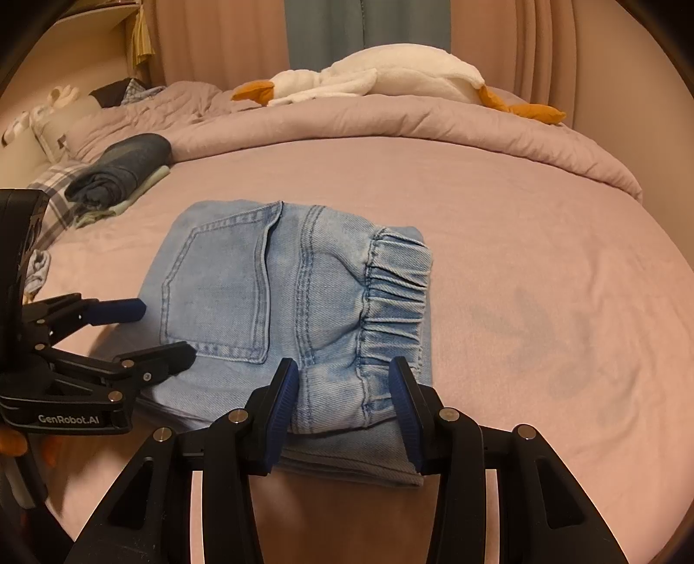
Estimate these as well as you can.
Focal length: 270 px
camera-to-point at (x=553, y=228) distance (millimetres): 230
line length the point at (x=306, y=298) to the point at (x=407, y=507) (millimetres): 112
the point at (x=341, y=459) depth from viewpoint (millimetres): 103
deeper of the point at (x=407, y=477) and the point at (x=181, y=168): point at (x=181, y=168)
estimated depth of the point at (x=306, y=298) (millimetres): 130
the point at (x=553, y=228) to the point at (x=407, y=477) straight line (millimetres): 291
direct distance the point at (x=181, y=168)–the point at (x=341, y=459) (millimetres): 621
